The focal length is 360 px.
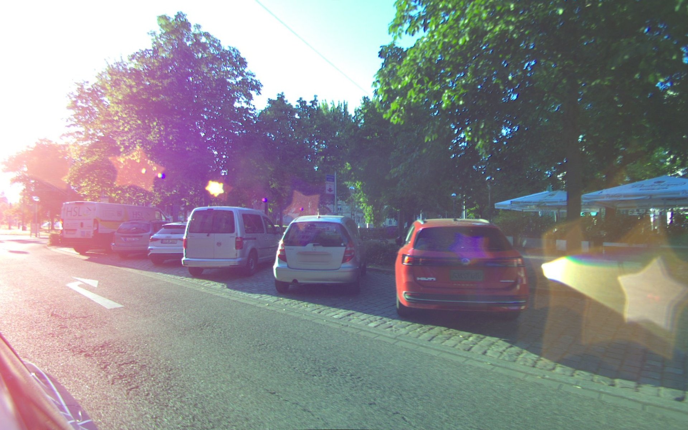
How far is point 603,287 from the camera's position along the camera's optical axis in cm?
688

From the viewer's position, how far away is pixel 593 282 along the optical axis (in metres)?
7.01

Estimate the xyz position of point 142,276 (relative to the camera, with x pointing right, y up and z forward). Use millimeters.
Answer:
(-5619, -1739, 10245)

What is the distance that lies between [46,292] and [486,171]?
11.8m

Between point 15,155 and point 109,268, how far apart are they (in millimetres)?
70682

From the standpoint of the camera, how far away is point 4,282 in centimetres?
924

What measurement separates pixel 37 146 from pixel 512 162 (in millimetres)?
75061

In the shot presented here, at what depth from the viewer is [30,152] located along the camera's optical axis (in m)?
65.1

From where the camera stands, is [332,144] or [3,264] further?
[332,144]

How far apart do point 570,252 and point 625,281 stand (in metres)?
1.32

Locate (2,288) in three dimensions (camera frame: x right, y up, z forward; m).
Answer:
(-8.02, -1.72, 8.53)

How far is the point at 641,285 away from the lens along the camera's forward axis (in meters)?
6.85

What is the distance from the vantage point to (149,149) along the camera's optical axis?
15.3 m

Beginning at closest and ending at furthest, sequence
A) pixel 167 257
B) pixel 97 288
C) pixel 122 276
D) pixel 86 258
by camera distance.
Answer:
pixel 97 288
pixel 122 276
pixel 167 257
pixel 86 258

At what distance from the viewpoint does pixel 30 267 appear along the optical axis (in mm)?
12392

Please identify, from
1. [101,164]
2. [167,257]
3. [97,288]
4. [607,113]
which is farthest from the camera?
[101,164]

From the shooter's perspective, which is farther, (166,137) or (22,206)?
(22,206)

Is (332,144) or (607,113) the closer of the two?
(607,113)

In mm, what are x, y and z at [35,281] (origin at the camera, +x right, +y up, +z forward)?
(-8045, -1745, 9488)

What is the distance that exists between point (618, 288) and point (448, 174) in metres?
4.75

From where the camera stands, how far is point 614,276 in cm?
852

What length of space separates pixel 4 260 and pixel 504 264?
1914cm

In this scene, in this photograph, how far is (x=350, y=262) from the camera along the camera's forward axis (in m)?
6.80
